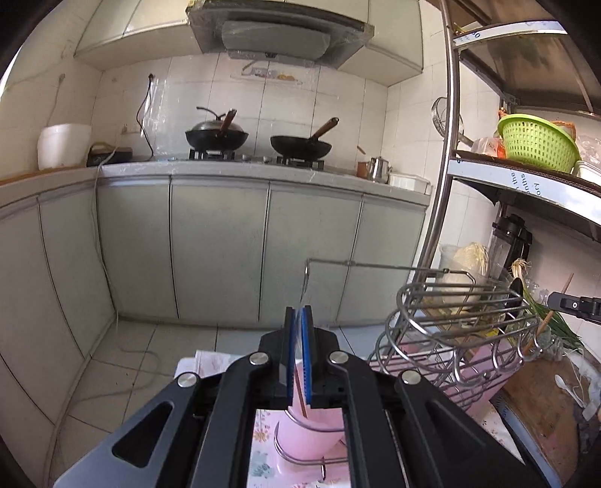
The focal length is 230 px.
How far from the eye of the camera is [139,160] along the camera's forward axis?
112.2cm

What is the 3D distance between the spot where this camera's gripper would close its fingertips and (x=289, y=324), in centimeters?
2.9

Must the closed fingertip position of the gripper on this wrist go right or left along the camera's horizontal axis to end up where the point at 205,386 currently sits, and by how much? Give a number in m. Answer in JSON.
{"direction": "left", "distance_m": 0.032}

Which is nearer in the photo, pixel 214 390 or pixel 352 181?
pixel 214 390

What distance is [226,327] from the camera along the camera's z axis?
42.80 inches

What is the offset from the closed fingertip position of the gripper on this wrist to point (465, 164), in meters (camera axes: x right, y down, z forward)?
(0.384, -0.243, 0.269)

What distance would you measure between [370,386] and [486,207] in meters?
0.957

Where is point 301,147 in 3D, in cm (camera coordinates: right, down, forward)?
(1.4, -50.0, 99.3)

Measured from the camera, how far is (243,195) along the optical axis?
84.0cm

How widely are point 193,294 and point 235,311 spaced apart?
21.1 centimetres

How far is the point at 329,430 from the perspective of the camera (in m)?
0.117

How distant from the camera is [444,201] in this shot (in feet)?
1.596

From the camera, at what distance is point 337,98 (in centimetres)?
124.3

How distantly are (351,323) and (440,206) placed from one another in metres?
0.866

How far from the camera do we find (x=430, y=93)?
0.877 m

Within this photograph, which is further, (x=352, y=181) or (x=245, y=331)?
(x=245, y=331)

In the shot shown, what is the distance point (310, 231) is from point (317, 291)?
294 mm

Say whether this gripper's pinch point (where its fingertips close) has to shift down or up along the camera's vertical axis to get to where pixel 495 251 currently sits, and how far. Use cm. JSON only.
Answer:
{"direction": "up", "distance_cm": 4.7}

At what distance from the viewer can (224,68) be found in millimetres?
1029

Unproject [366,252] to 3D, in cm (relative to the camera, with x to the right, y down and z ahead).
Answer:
(31.3, -1.6, 104.0)

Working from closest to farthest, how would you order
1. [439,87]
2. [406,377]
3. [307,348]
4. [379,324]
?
[406,377] < [307,348] < [439,87] < [379,324]

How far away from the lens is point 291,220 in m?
0.917

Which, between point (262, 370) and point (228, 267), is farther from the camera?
point (228, 267)

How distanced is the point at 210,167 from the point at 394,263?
0.945m

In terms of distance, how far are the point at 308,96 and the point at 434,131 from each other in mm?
792

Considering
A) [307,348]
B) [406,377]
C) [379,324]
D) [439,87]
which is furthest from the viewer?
[379,324]

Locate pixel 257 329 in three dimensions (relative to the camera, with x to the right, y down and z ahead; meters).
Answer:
(-0.203, 0.366, 1.099)
